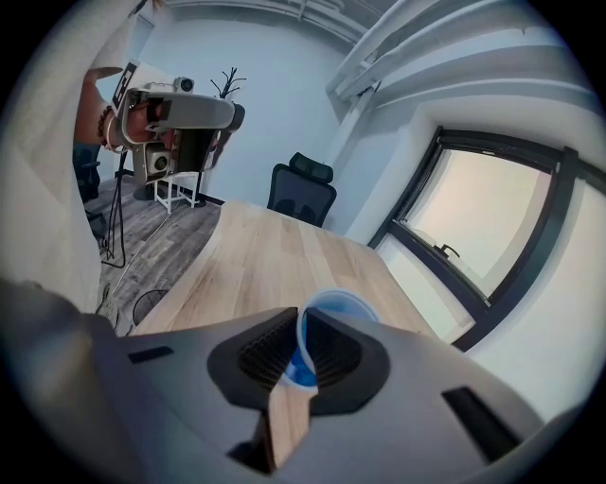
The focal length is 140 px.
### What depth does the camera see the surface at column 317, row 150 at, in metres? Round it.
1.70 metres.

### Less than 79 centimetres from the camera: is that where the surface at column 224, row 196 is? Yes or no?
No.

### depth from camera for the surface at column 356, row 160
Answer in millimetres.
1268 millimetres.

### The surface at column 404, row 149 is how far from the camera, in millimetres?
767 millimetres.

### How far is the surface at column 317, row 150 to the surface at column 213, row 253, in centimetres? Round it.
189 centimetres.

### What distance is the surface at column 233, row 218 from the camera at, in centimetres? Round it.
43 centimetres.

